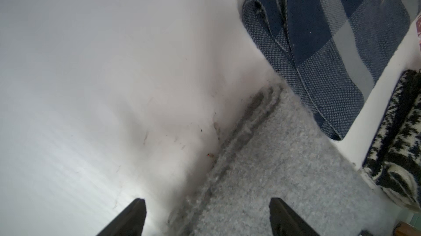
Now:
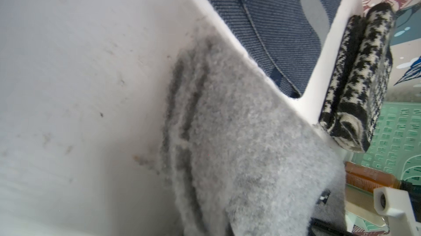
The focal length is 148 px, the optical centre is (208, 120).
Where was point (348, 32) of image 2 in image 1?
[400, 85]
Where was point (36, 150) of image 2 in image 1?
[171, 143]
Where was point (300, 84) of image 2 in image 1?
[341, 129]
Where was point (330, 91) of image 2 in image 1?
[378, 139]
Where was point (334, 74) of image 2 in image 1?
[382, 123]
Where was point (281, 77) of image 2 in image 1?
[323, 120]
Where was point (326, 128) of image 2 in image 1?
[371, 175]
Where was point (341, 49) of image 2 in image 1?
[392, 100]
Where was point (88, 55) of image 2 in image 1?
[203, 97]
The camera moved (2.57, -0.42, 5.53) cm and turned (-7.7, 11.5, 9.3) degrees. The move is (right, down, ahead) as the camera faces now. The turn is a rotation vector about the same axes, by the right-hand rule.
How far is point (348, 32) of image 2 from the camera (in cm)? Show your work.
In image 1: (400, 85)
Lens distortion: small, but non-square pixels can throw off triangulation
Depth ≈ 26.1 cm
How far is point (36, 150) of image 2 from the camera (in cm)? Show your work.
In image 1: (171, 143)
Lens distortion: small
With the camera's turn undone = (171, 143) rotated by (7.7, -11.5, -9.3) degrees = (141, 132)
Disparity in x = 141 − 36 = 105 px
Pixels from centre = 141 − 208 = -67 px
Depth = (focal length × move right − pixels from centre × move ahead) / disparity = (148 × 2.57 − (-67) × 5.53) / 105 = (380.36 − (-370.51)) / 105 = 750.87 / 105 = 7.2 cm
